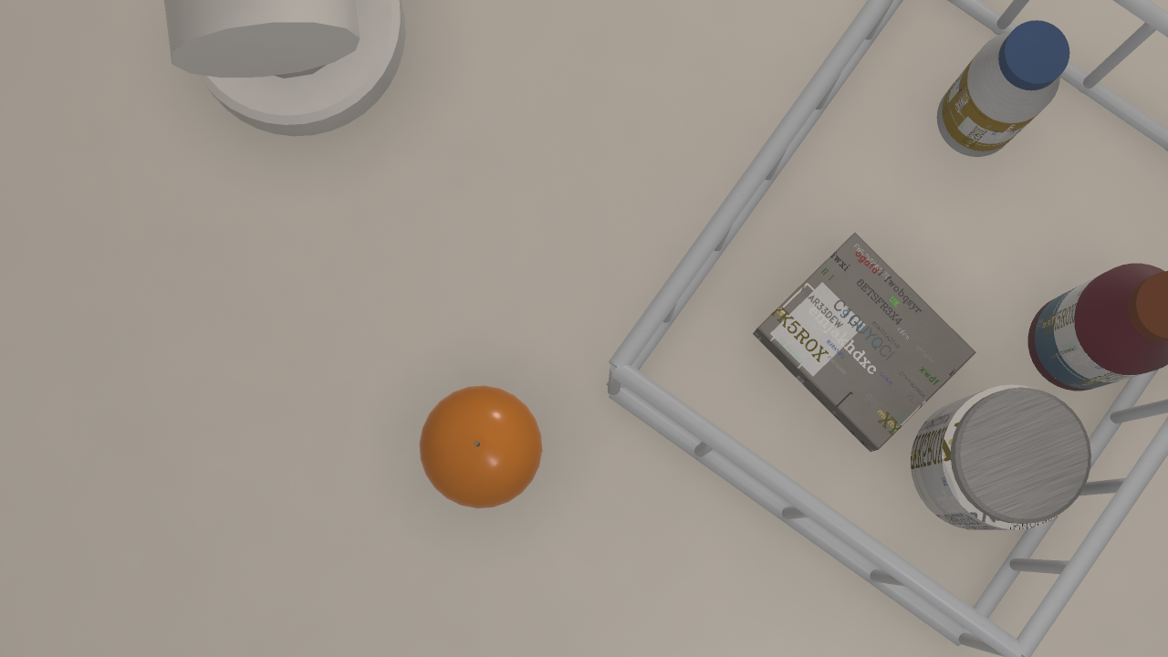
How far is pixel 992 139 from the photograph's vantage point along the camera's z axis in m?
0.93

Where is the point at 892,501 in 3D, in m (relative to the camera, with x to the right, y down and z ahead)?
(0.161, 0.090, 0.957)

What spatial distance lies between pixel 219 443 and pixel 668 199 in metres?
0.27

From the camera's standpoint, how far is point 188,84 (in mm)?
983

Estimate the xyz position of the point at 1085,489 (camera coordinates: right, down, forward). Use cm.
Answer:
(24.5, 7.9, 89.8)

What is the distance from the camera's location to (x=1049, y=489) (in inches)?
33.29

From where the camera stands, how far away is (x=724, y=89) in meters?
0.98

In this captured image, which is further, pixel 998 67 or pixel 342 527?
pixel 342 527

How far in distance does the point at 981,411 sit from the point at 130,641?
0.45m

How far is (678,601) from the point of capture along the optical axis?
3.121 ft

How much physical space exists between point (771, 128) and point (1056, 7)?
167 mm

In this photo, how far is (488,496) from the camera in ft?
2.99

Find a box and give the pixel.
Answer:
[863,343]

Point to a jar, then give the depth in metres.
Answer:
(1001, 459), 0.847 metres

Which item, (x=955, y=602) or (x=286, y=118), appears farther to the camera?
(x=286, y=118)

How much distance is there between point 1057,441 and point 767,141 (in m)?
0.19

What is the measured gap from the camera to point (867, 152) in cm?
97.8

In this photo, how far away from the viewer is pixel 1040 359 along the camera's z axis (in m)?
0.95

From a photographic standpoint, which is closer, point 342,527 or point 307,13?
point 307,13
